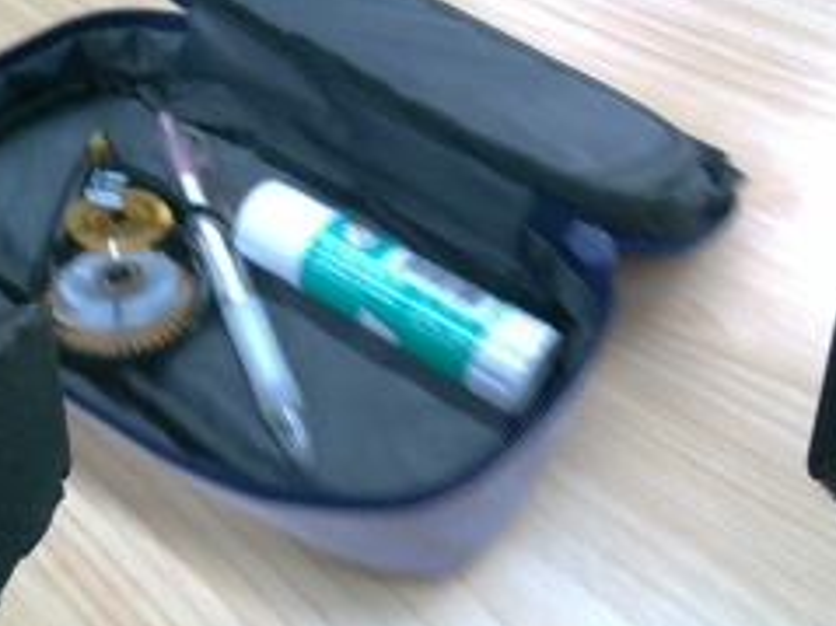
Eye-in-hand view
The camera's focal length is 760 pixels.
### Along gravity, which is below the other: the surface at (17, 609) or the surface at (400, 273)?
The surface at (17, 609).

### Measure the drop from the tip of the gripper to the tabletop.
Roughly 103 millimeters.

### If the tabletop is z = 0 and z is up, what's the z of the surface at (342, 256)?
Roughly 29 millimeters.

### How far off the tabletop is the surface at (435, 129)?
Roughly 48 millimeters.

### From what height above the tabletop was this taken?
Roughly 197 millimeters.

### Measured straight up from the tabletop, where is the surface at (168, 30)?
Roughly 31 millimeters.

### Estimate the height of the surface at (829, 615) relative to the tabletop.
Roughly 0 millimeters.

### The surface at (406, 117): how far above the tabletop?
Roughly 46 millimeters.

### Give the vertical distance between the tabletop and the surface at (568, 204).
Roughly 45 millimeters.

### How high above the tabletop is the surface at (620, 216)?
Roughly 45 millimeters.

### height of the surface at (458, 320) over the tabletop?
Roughly 30 millimeters.

